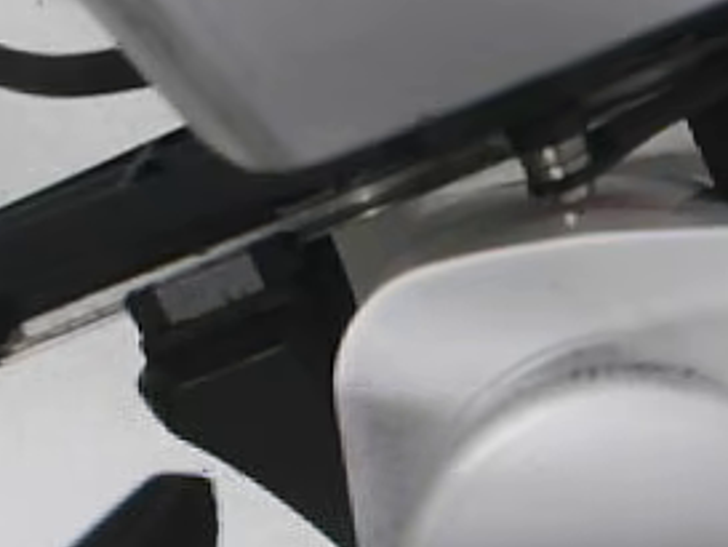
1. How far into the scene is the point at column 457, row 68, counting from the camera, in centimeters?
8.9 cm.
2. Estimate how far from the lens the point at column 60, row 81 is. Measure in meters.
0.160 m.
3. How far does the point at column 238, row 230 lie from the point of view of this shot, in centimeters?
17.2 cm.
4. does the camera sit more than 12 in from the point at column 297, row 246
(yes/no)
No.
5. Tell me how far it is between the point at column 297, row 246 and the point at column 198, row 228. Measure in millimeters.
15 mm.
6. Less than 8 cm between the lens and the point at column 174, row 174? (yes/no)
No.
